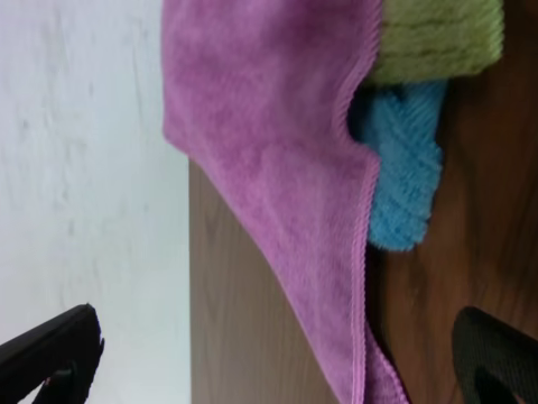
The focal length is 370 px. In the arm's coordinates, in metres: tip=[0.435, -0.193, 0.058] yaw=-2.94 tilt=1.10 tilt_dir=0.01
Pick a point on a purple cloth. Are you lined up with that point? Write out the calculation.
Purple cloth: pixel (268, 60)
Going straight down, the gripper lands at: (449, 278)
Gap right in the image ≈ -0.065 m
Gap up in the image ≈ 0.076 m
Image right, in the arm's axes = (cos(yaw), sin(yaw)) = (cos(-2.94), sin(-2.94)) = (-0.980, -0.200)
Image up, in the arm's axes = (-sin(yaw), cos(yaw)) = (0.200, -0.980)
Move = gap right · image right + gap up · image up = -0.065 · (-0.980, -0.200) + 0.076 · (0.200, -0.980) = (0.079, -0.061) m
New position = tip + move = (0.435, -0.193) + (0.079, -0.061) = (0.514, -0.254) m
Distance to move = √(0.079² + (-0.061)²) = 0.100 m
Lined up (within 0.02 m)? 0.100 ≥ 0.02, so no
